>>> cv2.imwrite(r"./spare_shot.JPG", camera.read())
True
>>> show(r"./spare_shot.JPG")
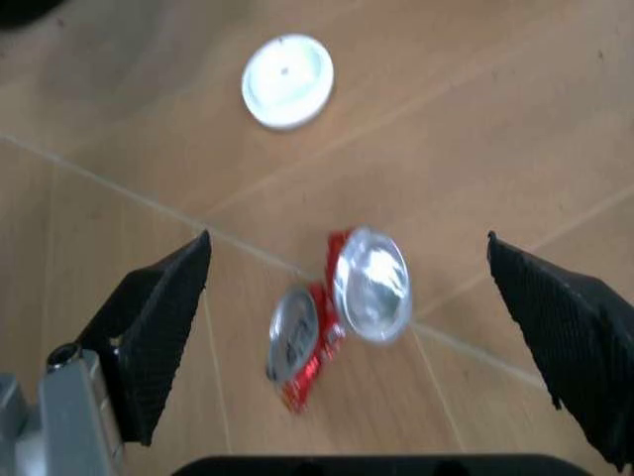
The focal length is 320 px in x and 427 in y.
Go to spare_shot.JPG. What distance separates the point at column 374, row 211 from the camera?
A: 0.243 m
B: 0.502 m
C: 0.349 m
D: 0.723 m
A
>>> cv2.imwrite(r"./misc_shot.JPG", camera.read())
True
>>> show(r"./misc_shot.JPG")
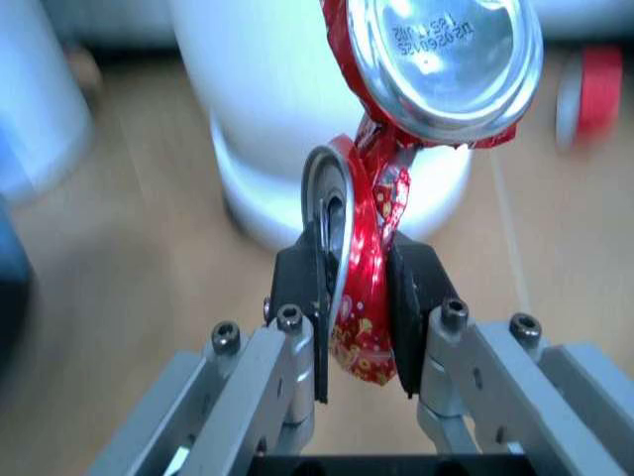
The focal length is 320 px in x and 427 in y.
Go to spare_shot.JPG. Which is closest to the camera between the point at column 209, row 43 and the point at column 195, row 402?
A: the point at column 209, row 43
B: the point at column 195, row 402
B
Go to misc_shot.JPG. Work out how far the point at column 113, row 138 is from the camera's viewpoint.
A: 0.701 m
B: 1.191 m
A
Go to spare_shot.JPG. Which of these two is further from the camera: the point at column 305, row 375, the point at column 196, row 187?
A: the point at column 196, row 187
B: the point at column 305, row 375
A
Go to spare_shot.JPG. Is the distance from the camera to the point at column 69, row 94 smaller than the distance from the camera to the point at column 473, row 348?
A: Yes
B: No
B
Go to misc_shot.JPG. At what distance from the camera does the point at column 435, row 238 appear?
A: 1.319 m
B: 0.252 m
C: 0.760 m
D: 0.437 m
D
